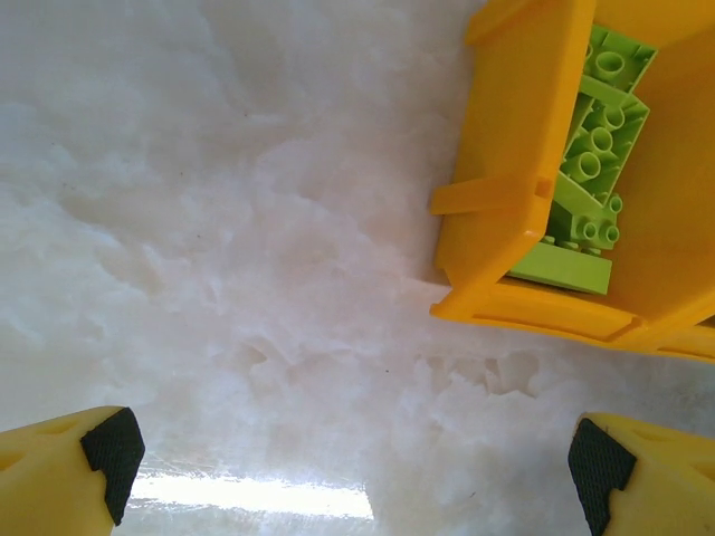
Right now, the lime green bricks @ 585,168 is 190mm from the gripper tips.
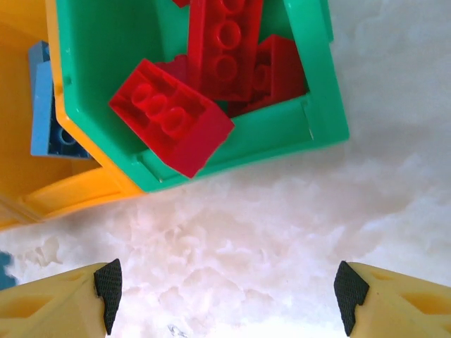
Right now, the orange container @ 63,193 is 157mm from the gripper tips.
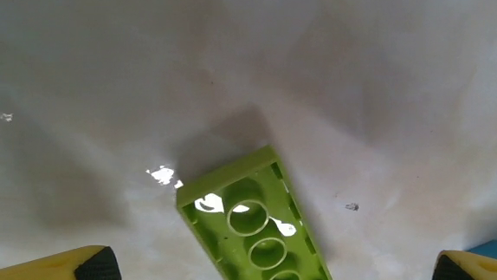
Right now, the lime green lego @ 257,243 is 15mm from the gripper tips.
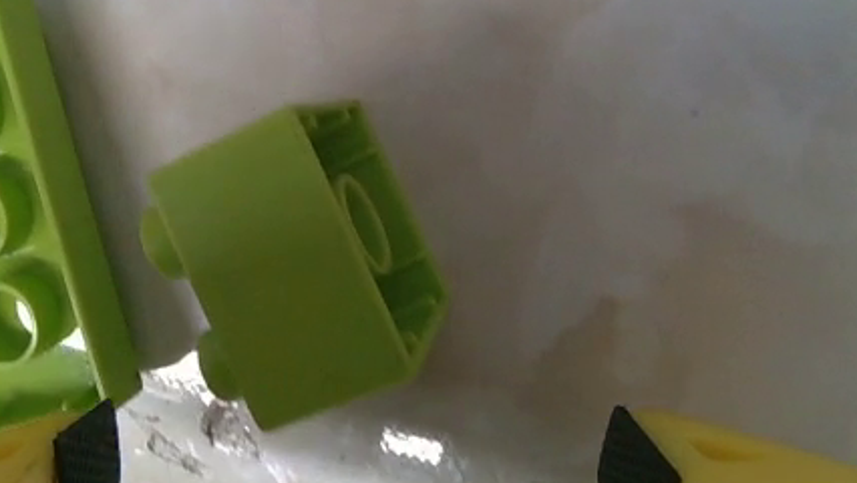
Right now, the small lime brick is 26mm from the gripper tips.
